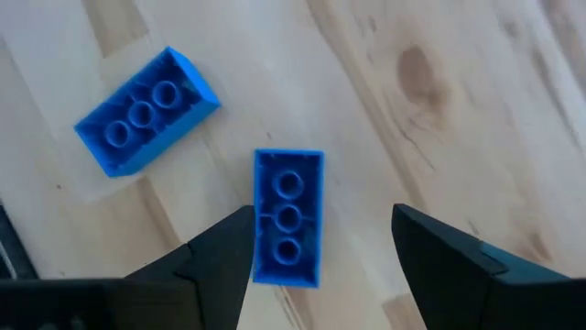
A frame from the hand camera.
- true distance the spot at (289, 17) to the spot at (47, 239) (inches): 7.4
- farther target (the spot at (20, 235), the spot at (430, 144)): spot at (20, 235)
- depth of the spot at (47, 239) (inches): 6.8
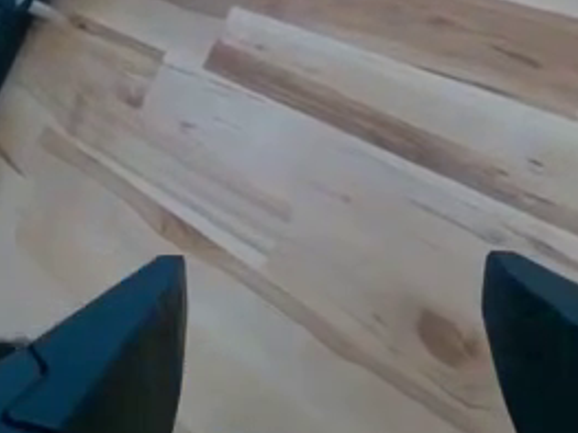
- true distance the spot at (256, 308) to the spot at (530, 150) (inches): 6.4
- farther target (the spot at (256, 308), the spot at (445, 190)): spot at (256, 308)
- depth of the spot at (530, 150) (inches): 12.3
